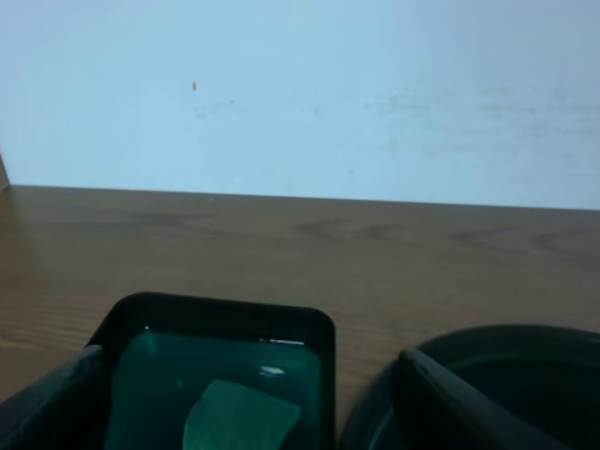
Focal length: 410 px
| side offset from the gripper to the green sponge seen at (x=239, y=419) | 0.7 cm left |
| hand lateral shift for the rectangular dark-green tray seen at (x=211, y=318) | 3.5 cm left |
| the rectangular dark-green tray seen at (x=211, y=318) depth along approach from the gripper tips | 21.4 cm |
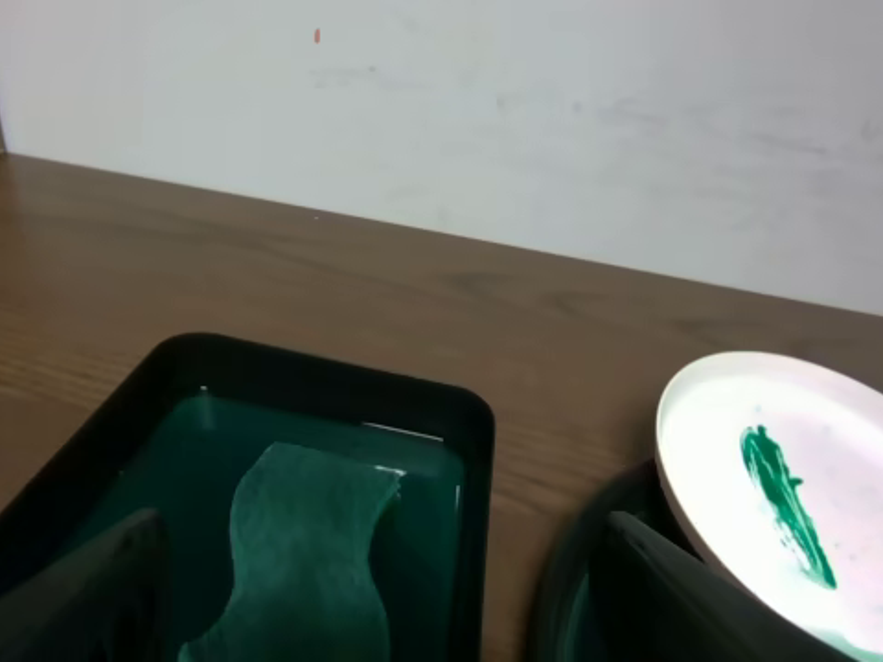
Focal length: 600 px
| side offset from the gripper to the back plate seen at (x=821, y=488) | 23.3 cm right |
| the back plate seen at (x=821, y=488) depth along approach from the gripper tips | 17.6 cm |
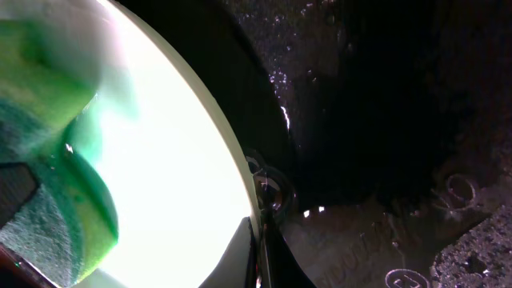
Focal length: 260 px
| side offset from the gripper to the wet tray seen at (x=384, y=120) | 3.7 cm right |
| the sponge seen at (x=48, y=199) depth along approach from the gripper tips | 2.8 cm |
